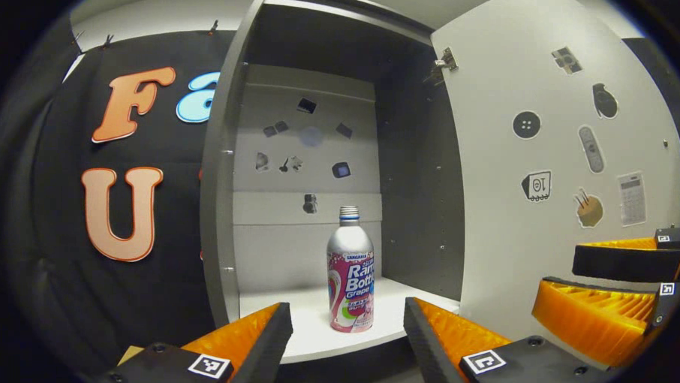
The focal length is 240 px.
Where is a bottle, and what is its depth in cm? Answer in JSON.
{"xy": [349, 243], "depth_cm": 30.1}
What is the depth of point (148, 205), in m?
0.52
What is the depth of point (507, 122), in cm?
26.5
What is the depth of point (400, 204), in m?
0.52
